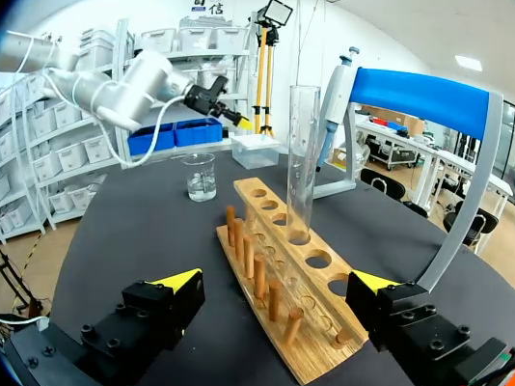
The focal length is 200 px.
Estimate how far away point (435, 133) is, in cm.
408.7
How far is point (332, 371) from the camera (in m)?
0.135
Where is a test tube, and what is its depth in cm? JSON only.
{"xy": [304, 96], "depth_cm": 11.8}
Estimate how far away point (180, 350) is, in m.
0.143
